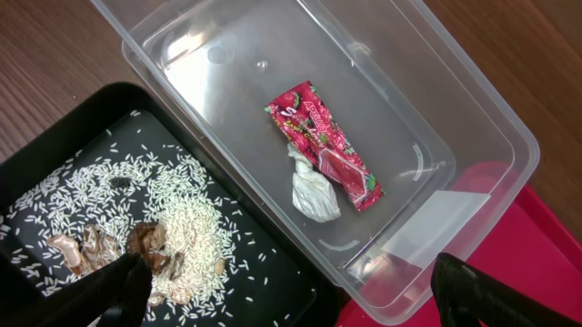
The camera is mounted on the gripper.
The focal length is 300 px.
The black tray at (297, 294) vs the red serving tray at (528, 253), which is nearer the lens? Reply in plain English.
The black tray is in front.
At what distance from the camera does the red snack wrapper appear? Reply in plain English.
The camera is 28.0 cm from the red snack wrapper.
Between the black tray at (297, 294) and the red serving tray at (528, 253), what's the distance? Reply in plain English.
Just about 26.4 cm.
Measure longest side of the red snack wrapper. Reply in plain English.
Maybe 13.4 cm.
